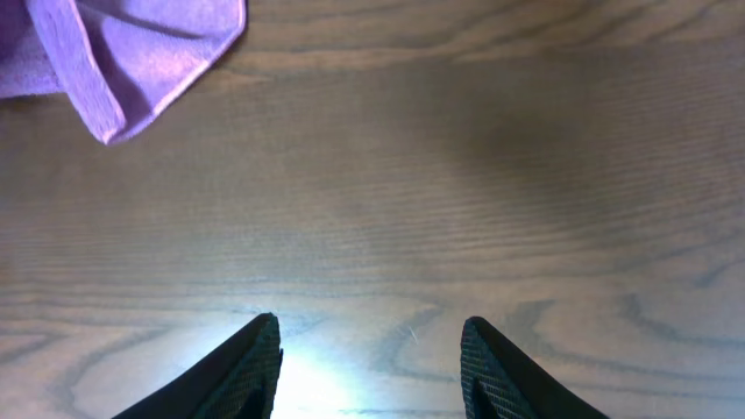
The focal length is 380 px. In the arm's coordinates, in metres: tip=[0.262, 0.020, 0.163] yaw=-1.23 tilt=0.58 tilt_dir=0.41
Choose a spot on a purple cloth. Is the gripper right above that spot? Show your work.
Purple cloth: at (120, 52)
Where the gripper would land: (381, 294)
Gap right in the picture ≈ -0.195 m
Gap up in the picture ≈ 0.176 m
Picture right, in the arm's axes = (cos(yaw), sin(yaw)) = (cos(-1.23), sin(-1.23)) = (0.334, -0.942)
Picture up, in the arm's axes = (-sin(yaw), cos(yaw)) = (0.942, 0.334)
Move = gap right × picture right + gap up × picture up = -0.195 × (0.334, -0.942) + 0.176 × (0.942, 0.334) = (0.101, 0.242) m
Goal = tip + move = (0.262, 0.020) + (0.101, 0.242) = (0.363, 0.262) m
Length of the move = √(0.101² + 0.242²) = 0.262 m
Lined up (within 0.02 m)? 0.262 ≥ 0.02, so no
